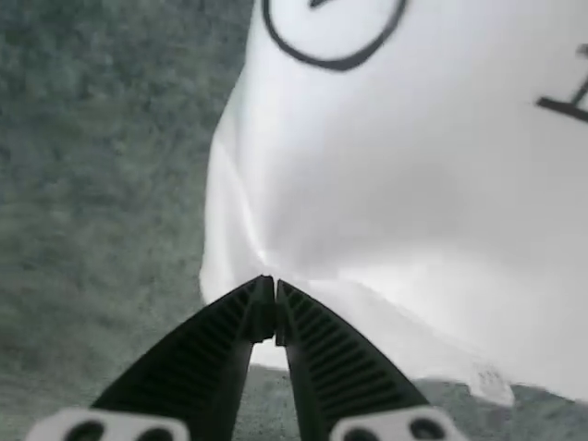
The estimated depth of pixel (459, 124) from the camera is 121 mm.
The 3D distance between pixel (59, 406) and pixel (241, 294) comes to 162 mm.
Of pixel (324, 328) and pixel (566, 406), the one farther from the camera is pixel (566, 406).
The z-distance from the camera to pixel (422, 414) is 76 mm.
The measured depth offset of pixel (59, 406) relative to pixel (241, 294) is 98 mm.
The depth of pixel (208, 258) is 151 mm.
